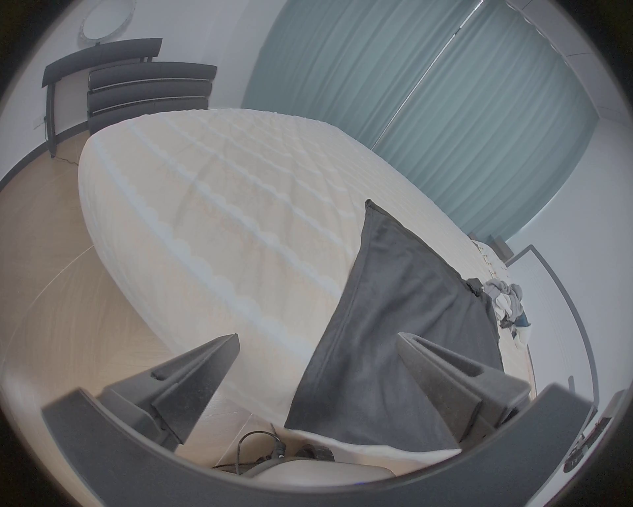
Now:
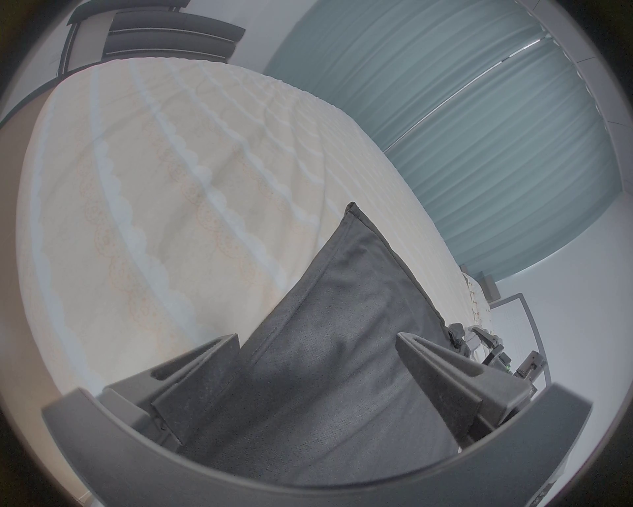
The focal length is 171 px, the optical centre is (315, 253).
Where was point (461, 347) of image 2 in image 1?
[481, 295]
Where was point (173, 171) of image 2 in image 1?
[267, 199]
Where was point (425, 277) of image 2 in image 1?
[435, 244]
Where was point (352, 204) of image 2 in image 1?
[368, 200]
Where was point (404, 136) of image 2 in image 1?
[386, 130]
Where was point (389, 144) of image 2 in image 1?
[375, 141]
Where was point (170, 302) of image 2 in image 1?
[305, 267]
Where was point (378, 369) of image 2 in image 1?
[420, 299]
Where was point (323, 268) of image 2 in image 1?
[368, 242]
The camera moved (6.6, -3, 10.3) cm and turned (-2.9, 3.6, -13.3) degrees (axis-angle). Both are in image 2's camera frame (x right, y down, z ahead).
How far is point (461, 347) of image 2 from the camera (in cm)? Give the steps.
Same point in image 1: (481, 295)
Lens distortion: too large to triangulate
Depth by eye ≈ 37.0 cm
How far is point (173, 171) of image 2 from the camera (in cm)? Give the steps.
Same point in image 1: (267, 199)
Lens distortion: too large to triangulate
Depth by eye ≈ 11.6 cm
